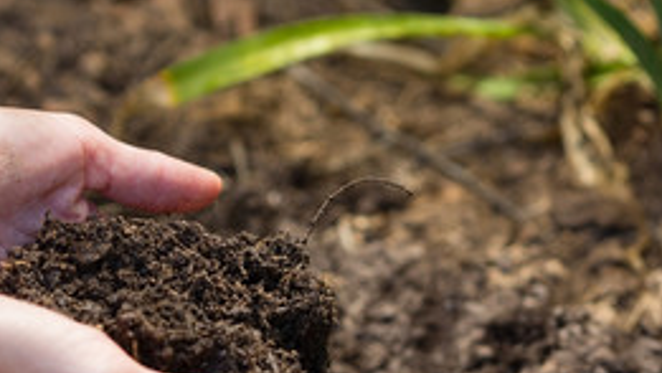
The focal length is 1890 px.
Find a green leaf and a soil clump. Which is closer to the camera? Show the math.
Green leaf: at (308, 46), depth ≈ 93.8 cm
Soil clump: at (194, 308), depth ≈ 70.0 cm
Comparison: 70.0 < 93.8
Closer: soil clump
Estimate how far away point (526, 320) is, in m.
0.854
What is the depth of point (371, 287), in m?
0.892
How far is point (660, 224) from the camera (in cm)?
90.5
